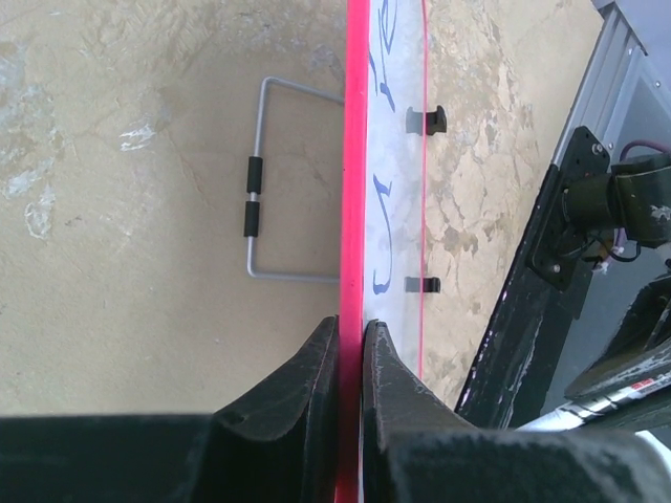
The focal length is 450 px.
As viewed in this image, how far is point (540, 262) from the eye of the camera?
483 mm

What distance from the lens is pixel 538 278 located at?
0.485 metres

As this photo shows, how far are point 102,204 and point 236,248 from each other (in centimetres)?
9.0

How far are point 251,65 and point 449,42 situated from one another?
0.212m

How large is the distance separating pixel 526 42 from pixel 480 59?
0.083 m

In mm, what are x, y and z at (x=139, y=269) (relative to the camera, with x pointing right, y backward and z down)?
(-128, -311, 12)

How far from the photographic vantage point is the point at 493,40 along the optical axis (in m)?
0.473

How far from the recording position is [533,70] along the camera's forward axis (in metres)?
0.500

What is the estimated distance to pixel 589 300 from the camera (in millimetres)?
526

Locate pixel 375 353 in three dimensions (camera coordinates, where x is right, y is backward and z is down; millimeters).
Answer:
(10, -108, 25)

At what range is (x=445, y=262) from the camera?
1.411 feet

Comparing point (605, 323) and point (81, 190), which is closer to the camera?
point (81, 190)

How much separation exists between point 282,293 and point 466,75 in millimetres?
293

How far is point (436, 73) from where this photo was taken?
43.3 cm

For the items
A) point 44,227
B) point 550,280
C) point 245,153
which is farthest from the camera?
point 550,280

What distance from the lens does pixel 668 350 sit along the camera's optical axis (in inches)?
6.39

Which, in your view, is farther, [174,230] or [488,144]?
[488,144]
